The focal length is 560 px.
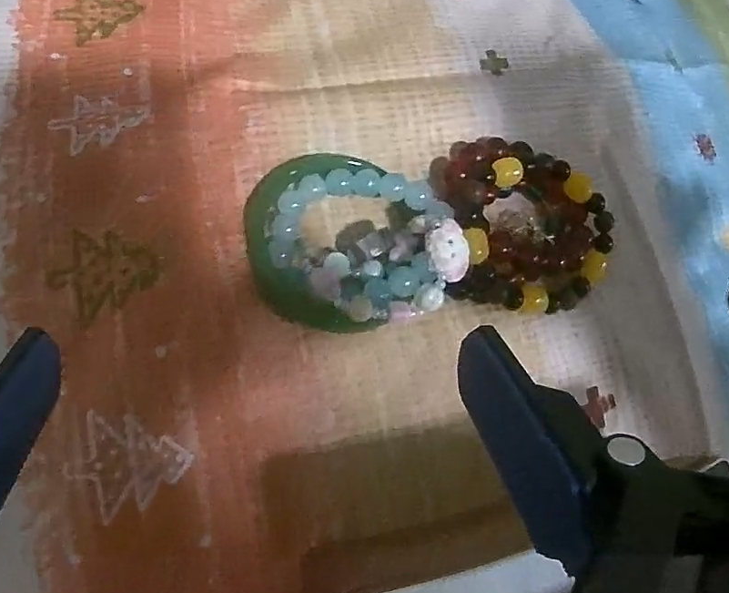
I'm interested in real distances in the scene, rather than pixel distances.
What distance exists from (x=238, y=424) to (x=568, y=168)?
17.4 cm

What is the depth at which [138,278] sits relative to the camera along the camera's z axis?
0.190m

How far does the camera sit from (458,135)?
24.4cm

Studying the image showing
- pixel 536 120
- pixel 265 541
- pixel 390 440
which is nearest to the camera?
pixel 265 541

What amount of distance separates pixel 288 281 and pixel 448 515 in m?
0.110

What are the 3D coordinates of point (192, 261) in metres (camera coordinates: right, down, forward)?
(-0.063, -0.012, 0.198)

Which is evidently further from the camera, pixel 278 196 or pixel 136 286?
pixel 278 196

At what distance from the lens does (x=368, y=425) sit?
20.4 centimetres

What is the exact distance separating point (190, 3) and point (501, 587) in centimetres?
29.1

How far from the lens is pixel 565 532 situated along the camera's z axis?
77 mm

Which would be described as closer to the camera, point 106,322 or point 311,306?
point 106,322

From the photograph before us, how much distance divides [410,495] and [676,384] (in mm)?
140

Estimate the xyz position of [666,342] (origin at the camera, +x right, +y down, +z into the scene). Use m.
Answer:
(0.147, 0.028, 0.244)

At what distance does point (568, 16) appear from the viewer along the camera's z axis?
28.5 centimetres

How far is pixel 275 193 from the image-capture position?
21.5 cm

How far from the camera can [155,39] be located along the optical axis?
219mm

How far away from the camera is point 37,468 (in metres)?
0.162
